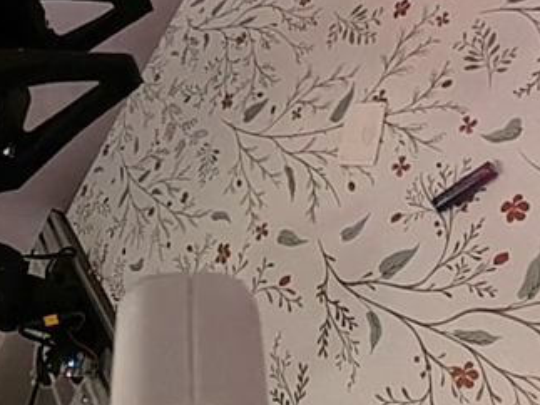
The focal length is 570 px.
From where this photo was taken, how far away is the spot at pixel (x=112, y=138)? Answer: 29.1 inches
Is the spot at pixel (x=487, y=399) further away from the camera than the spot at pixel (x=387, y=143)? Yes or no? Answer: no
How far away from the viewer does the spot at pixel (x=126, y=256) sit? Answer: 23.7 inches
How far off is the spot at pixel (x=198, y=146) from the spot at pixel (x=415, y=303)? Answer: 12.2 inches
